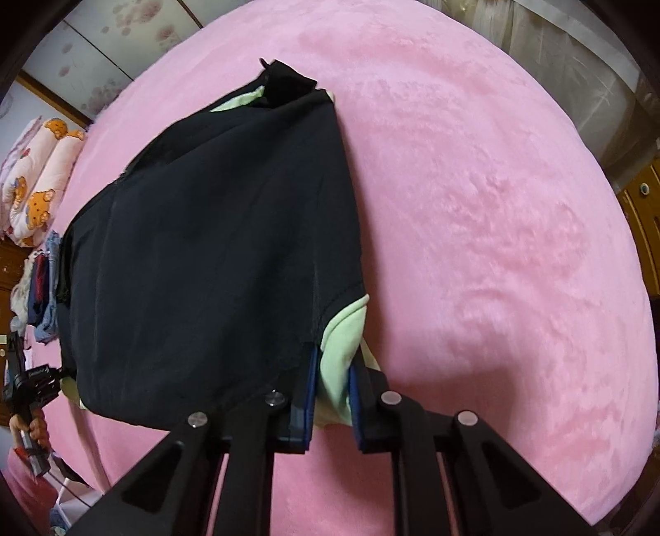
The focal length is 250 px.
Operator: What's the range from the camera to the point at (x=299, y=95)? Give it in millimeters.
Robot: 191
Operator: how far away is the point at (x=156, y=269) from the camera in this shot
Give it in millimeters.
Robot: 181
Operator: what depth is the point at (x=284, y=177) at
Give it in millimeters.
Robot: 172
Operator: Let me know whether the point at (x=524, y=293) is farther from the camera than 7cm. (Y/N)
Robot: Y
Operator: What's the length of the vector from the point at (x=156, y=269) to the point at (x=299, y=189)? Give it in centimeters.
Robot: 14
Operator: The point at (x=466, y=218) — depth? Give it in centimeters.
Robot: 14
